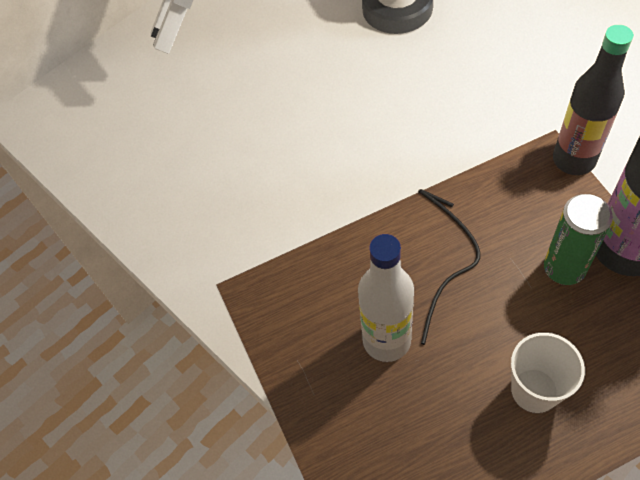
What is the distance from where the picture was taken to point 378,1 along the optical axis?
1.148 metres

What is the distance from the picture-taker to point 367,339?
85.2 cm

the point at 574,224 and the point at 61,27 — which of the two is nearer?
the point at 574,224

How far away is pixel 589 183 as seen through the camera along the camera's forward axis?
0.987 meters

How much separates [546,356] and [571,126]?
30.0 cm

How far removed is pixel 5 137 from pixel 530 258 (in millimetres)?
798

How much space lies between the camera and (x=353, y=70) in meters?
1.127

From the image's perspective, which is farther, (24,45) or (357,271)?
(24,45)

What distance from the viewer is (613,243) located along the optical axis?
2.886ft

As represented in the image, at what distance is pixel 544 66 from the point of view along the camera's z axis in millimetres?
1097

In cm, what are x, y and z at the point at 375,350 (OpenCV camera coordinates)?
(6.6, 13.1, 86.3)

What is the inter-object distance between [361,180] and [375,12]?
0.973ft

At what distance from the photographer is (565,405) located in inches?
33.09

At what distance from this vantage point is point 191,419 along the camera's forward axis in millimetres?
1671

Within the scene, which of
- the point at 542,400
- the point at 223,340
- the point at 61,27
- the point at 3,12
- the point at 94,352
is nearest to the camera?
the point at 542,400

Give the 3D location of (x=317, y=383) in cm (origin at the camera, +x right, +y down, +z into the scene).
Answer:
(-0.3, 17.3, 87.9)

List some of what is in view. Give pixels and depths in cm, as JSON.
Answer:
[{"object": "bottle", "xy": [386, 302], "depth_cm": 75.4}]

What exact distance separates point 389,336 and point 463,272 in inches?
6.72
